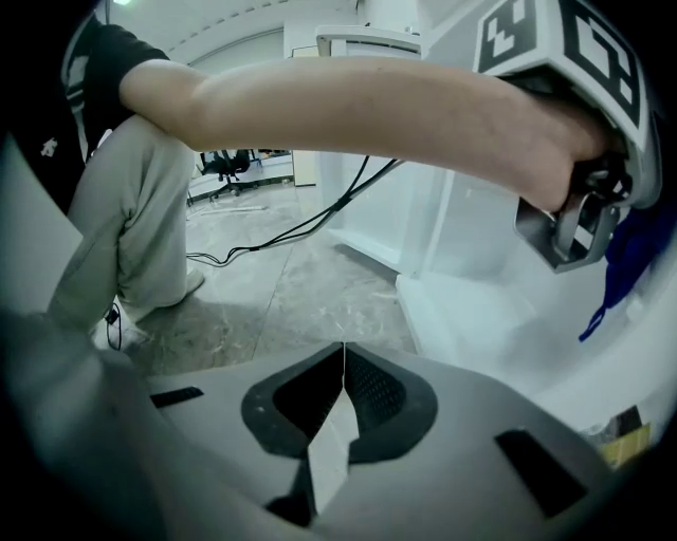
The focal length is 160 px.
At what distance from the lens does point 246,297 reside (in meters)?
0.340

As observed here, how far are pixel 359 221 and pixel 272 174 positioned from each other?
2453 mm

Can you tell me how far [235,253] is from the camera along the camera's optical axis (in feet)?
1.691

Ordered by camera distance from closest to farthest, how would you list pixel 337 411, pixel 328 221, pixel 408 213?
pixel 337 411 → pixel 408 213 → pixel 328 221

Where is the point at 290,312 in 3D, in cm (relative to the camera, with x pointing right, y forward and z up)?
(-9.9, 30.5, -9.1)

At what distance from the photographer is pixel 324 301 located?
32.6 cm

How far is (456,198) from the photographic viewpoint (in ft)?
0.598

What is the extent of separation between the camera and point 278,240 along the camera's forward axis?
0.571 metres

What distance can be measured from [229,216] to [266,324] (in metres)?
1.043

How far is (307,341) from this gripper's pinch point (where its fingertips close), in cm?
17.1

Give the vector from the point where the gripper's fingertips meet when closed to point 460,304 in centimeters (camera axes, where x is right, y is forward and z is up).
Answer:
(18.8, 9.5, -0.4)

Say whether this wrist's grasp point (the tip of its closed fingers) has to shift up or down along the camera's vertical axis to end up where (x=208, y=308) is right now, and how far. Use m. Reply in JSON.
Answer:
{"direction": "down", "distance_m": 0.045}

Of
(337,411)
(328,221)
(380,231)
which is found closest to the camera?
(337,411)

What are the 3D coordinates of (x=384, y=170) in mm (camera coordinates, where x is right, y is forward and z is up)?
(85, 271, 183)

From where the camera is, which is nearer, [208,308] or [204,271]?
[208,308]

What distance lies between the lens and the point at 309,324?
281mm

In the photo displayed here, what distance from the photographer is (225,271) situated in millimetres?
428

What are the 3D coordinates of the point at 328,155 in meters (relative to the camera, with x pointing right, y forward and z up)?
(-0.028, 0.348, 0.275)

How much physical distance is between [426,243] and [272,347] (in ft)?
1.036

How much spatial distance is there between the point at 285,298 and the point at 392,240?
0.264 metres

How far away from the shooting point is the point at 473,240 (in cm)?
20.6

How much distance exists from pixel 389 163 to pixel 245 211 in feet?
3.515

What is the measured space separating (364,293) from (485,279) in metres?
0.240

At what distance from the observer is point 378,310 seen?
0.302m

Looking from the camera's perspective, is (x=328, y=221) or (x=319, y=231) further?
(x=319, y=231)

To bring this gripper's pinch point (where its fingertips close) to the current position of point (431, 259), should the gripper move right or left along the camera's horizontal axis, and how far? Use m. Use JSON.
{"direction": "right", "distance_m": 0.161}

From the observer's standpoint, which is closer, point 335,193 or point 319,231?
point 335,193
